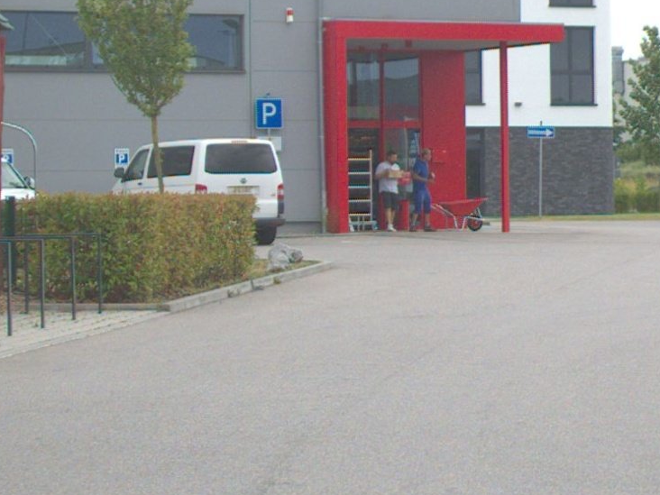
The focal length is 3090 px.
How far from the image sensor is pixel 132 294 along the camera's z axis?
103ft

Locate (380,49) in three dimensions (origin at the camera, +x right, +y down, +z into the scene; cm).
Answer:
(112, -436, 6842)

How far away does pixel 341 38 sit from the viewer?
2510 inches

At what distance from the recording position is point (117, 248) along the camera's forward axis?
31.8 m

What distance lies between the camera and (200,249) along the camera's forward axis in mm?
33331

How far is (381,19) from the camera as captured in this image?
63.4 m

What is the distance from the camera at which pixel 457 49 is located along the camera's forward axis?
227 ft

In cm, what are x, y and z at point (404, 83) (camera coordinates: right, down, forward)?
(166, -363, 6884)

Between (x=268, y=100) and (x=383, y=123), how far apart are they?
6003mm

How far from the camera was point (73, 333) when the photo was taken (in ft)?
87.0

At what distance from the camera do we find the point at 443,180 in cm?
6620

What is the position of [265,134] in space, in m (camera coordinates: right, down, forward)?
(-1.19, -2.08, 57.25)

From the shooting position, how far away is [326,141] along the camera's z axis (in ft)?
209
